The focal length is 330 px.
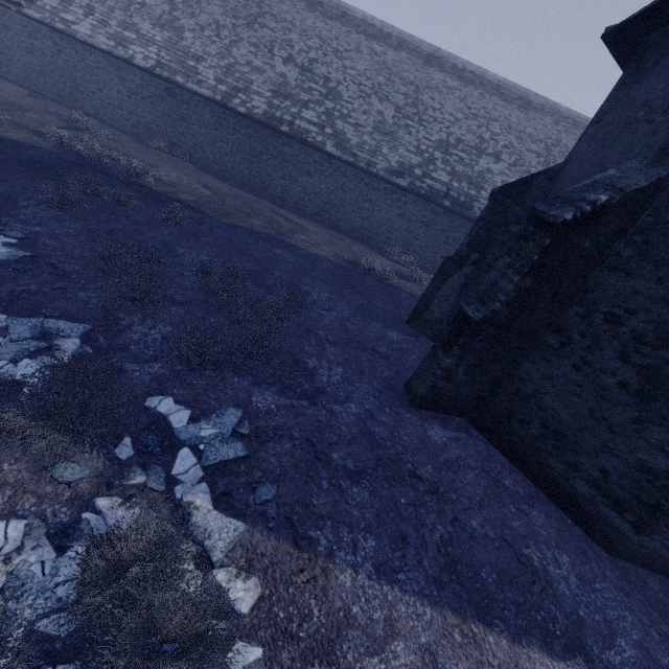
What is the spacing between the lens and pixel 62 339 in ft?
15.8

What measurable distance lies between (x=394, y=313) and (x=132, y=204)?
8342 mm

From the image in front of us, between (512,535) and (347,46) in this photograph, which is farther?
(347,46)

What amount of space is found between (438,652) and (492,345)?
175 inches

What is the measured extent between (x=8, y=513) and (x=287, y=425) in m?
3.12

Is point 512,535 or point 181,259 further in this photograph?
point 181,259

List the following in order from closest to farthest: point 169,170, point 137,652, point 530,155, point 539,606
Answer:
point 137,652
point 539,606
point 169,170
point 530,155

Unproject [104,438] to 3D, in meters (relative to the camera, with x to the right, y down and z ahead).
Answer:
(-2.75, 1.24, 4.00)

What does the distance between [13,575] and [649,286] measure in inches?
314

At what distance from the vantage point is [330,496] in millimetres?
4500

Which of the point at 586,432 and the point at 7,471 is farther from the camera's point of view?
the point at 586,432

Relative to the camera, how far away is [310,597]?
3475 mm

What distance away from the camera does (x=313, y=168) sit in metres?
15.4

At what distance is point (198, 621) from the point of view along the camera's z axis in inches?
112

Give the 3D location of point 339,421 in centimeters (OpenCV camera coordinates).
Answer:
(8, 148, 569)

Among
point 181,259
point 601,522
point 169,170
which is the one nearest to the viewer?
point 601,522

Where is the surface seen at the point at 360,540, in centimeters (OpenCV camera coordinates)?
(32, 256, 415)

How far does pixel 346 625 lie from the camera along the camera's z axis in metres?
3.39

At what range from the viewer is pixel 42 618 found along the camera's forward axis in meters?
2.64

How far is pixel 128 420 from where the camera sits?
4.29m

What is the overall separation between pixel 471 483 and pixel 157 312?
6.38 meters

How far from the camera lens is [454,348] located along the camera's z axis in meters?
6.03

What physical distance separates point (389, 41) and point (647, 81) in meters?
16.4
